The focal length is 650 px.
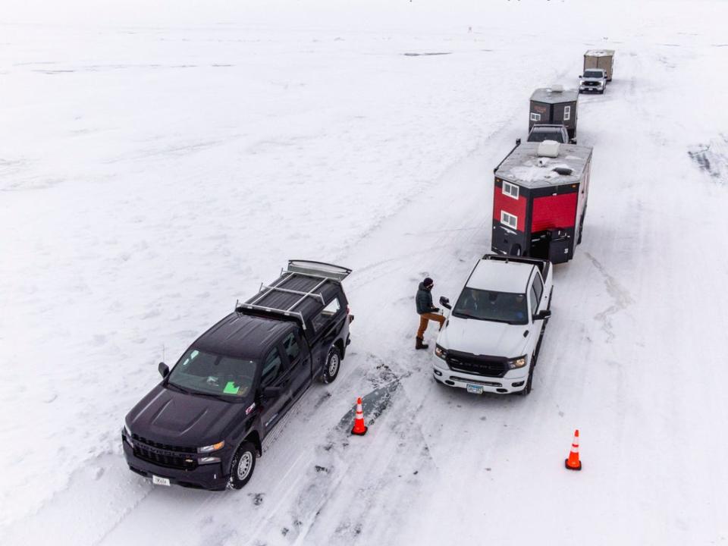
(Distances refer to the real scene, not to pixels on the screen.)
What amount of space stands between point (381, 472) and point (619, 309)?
301 inches

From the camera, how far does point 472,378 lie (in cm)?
1127

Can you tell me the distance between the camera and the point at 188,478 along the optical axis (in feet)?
29.0

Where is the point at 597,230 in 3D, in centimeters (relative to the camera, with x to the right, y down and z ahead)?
(697, -128, 1945)

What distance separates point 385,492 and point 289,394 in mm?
2232

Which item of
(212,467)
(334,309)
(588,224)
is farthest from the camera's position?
(588,224)

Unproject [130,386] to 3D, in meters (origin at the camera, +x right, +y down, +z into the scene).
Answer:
(-4.29, 2.08, 11.96)

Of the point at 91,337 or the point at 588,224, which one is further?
the point at 588,224

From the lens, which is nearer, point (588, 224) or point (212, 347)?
point (212, 347)

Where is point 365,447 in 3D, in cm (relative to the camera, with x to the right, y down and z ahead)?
(2, 278, 1039)

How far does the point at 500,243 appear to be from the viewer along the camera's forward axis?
16625 millimetres

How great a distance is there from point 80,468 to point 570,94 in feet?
85.3

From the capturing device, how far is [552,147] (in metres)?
16.9

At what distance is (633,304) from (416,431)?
23.0 feet

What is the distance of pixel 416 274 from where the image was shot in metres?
16.8

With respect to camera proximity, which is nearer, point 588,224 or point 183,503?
point 183,503

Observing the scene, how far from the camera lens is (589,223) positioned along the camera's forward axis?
1998 cm

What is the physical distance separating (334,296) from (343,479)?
3.78 meters

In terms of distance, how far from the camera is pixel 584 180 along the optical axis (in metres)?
16.8

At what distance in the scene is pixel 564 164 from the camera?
1655 cm

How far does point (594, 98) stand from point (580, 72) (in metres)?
11.0

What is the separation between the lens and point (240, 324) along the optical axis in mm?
10945

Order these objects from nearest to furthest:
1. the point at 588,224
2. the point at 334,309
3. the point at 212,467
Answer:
the point at 212,467, the point at 334,309, the point at 588,224
